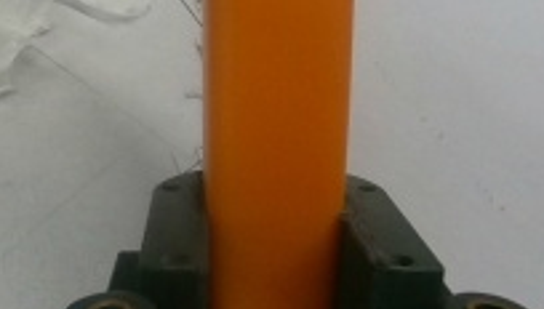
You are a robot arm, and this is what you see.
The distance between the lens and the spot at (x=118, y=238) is 7.1 inches.
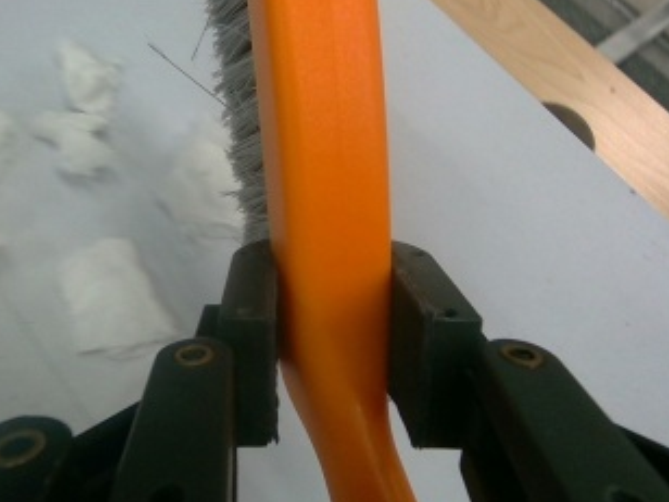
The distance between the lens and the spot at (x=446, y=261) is 9.7 inches.
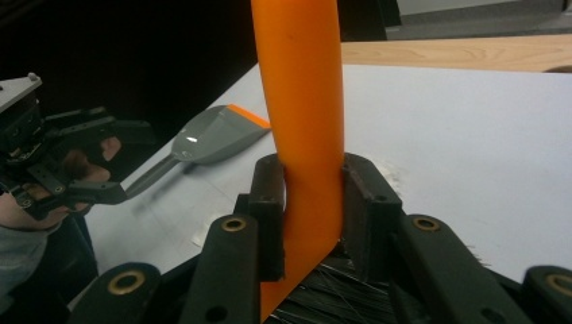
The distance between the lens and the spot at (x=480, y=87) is 12.8 inches.
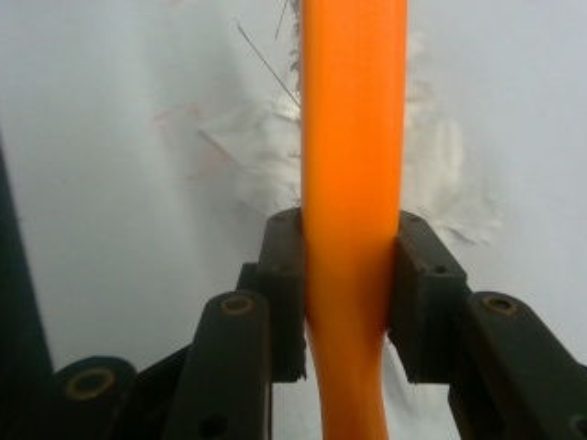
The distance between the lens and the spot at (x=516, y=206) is 9.2 inches.
